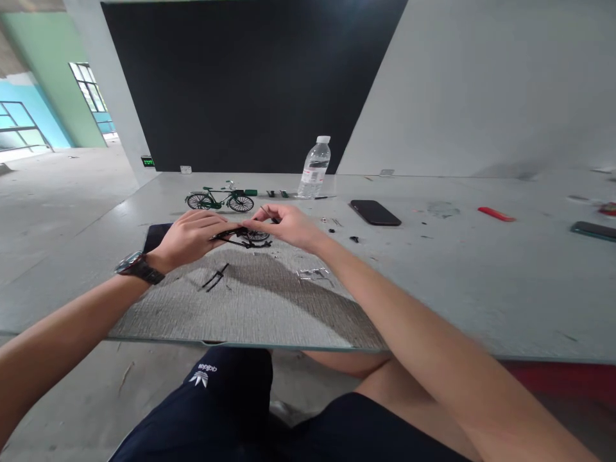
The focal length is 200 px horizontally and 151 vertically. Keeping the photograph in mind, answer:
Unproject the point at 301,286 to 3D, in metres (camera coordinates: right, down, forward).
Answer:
(-0.013, 0.120, 0.346)

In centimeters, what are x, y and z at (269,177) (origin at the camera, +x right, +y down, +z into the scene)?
(-14.1, -27.2, 76.3)

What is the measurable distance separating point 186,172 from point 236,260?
69.3cm

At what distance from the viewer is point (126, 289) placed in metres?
0.19

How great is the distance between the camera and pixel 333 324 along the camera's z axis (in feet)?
1.00

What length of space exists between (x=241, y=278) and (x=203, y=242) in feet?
0.39

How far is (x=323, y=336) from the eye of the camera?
0.927ft

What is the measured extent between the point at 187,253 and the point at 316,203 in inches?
18.54

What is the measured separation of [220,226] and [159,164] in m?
0.74

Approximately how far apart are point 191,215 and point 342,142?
814 mm

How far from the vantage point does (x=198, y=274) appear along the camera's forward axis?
1.012 feet

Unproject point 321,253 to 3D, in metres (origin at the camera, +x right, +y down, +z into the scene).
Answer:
(0.016, 0.041, 0.304)

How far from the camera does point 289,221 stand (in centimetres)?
31.4

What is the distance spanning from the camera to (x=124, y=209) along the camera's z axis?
428mm

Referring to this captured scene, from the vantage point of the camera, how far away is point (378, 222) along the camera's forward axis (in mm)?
592

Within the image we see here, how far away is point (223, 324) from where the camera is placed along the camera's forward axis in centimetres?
25.1

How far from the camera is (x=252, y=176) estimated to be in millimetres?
760

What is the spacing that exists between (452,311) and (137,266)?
0.47 metres
